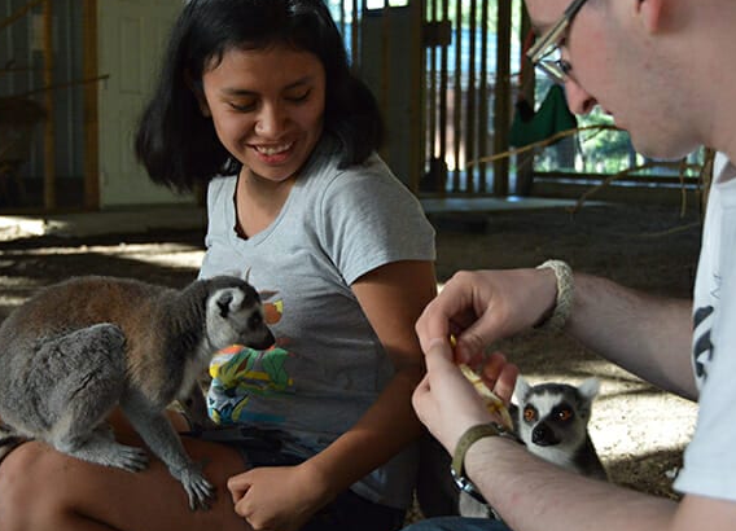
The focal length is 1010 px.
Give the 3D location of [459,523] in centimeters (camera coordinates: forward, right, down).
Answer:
(139, 13, 35)

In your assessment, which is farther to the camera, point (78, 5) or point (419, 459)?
point (78, 5)

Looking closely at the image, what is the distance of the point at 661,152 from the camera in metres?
1.00

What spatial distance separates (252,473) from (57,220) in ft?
22.2

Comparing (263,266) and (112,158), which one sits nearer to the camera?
(263,266)

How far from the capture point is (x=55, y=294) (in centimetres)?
186

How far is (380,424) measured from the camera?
158 cm

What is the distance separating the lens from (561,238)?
7.84 meters

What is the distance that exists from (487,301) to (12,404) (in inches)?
36.2

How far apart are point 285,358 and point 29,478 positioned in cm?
46

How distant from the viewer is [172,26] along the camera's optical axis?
6.56 feet

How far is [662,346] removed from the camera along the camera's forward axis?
4.60 feet

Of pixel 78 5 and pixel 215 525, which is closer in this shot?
pixel 215 525

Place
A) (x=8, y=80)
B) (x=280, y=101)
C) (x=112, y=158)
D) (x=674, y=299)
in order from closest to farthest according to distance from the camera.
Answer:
(x=674, y=299), (x=280, y=101), (x=112, y=158), (x=8, y=80)

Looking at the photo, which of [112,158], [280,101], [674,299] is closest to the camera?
[674,299]

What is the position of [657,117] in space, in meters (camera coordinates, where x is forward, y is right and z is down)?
(0.96, 0.27, -0.14)

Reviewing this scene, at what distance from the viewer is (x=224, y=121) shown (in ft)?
5.97

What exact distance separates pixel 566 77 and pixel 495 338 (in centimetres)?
41

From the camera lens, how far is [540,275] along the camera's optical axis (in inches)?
56.3

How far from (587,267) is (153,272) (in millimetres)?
2642

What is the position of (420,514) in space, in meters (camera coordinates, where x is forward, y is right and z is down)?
(2.58, 0.13, 0.63)

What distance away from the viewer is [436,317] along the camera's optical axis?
127 cm

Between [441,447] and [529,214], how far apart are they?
8.39 m
